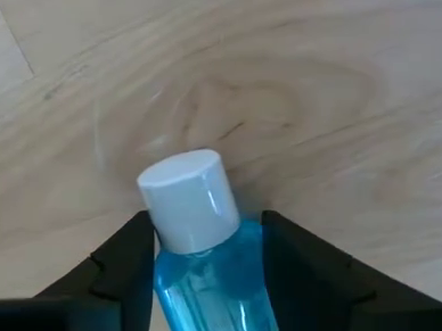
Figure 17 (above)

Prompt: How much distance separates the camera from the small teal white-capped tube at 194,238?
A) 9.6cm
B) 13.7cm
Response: A

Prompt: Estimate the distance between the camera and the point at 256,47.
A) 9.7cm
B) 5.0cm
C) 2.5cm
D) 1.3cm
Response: A

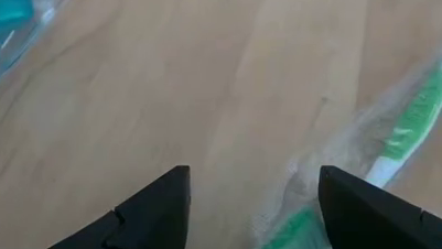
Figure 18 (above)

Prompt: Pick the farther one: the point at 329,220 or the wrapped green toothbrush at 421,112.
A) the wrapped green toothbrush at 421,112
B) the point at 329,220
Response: A

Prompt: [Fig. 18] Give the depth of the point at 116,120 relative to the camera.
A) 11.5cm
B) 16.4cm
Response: A

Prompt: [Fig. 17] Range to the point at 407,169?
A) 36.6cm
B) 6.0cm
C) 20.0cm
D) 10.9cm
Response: D

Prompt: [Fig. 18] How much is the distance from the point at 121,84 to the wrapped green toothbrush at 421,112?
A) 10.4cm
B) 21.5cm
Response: A

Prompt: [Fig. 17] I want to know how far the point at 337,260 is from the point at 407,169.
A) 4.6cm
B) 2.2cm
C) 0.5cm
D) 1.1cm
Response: A

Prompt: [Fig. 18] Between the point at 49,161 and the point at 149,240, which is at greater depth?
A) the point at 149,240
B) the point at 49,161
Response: B

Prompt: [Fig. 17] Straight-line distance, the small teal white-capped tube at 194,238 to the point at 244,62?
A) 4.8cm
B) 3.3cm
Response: A

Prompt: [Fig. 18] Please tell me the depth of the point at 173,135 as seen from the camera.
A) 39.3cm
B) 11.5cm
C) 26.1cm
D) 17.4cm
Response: B

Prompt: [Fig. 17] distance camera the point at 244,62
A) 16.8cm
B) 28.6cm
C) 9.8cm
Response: C

